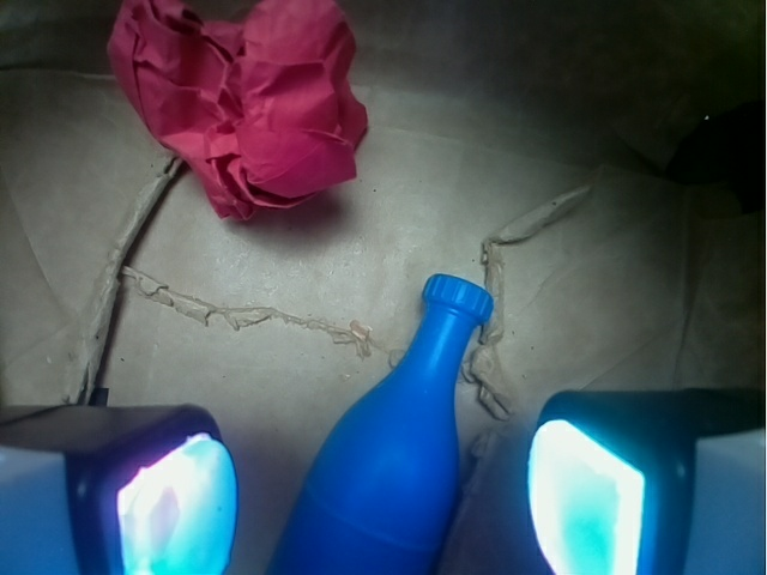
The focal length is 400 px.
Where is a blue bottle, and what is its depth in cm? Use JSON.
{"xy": [376, 502], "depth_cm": 7.8}
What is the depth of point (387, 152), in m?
0.114
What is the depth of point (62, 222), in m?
0.108
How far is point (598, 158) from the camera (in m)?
0.112
